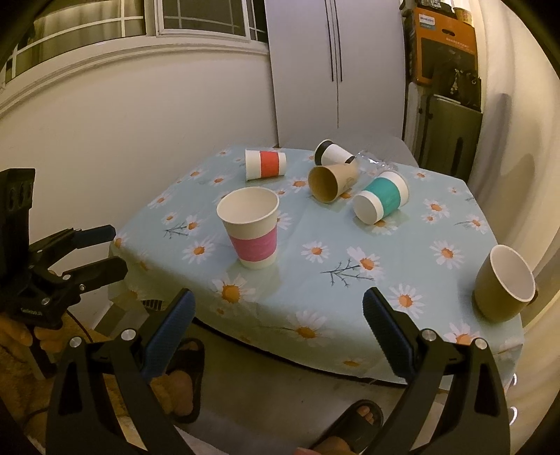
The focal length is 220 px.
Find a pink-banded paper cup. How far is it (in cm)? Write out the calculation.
Location: (247, 212)
Edges: (244, 265), (248, 187)
Size in the image = sqrt((248 - 244)**2 + (265 - 187)**2) = 78 px
Physical size ~ 10.4 cm
Depth = focal length * physical size / size in the image = 220 * 10.4 / 78 = 29.3 cm
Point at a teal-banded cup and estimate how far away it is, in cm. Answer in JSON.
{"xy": [385, 195], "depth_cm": 30.7}
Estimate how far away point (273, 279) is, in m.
0.273
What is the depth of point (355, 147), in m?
0.723
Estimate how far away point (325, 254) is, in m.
0.297
